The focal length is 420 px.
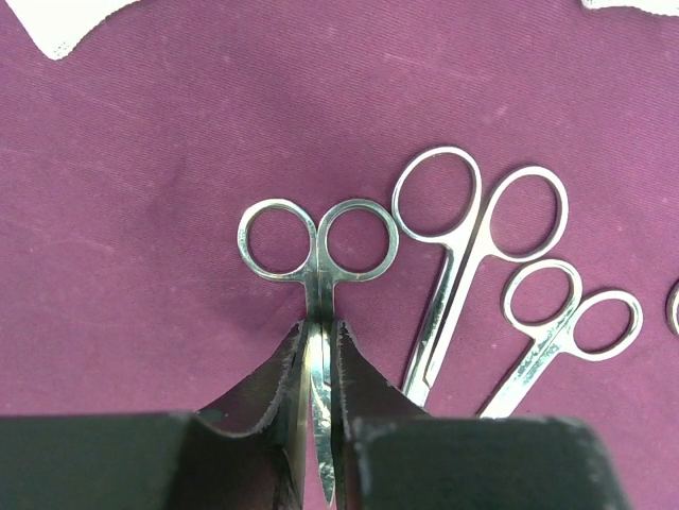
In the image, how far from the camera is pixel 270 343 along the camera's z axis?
152 millimetres

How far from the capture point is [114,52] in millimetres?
119

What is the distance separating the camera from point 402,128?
124 mm

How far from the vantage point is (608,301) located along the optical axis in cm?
14.3

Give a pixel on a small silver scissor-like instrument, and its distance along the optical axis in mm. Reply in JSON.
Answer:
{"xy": [318, 285], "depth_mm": 142}

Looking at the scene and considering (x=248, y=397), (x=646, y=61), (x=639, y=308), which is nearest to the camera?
(x=248, y=397)

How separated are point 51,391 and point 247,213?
0.111 metres

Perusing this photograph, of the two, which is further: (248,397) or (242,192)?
(242,192)

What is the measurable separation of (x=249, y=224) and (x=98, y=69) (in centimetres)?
6.3

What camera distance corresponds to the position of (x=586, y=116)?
4.79 inches

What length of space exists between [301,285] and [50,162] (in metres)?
0.090

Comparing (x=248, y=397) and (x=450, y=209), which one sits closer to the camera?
(x=248, y=397)

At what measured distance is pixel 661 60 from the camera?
115 millimetres

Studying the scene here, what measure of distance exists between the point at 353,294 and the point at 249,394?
66mm

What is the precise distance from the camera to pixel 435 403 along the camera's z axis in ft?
0.523

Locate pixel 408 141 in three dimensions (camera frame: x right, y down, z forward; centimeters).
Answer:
(1.9, -3.5, 12.6)

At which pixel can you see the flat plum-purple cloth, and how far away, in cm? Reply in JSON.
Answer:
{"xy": [159, 159], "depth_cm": 12.9}

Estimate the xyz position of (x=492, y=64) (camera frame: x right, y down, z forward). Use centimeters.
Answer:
(4.2, -5.5, 11.7)

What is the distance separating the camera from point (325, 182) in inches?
5.15
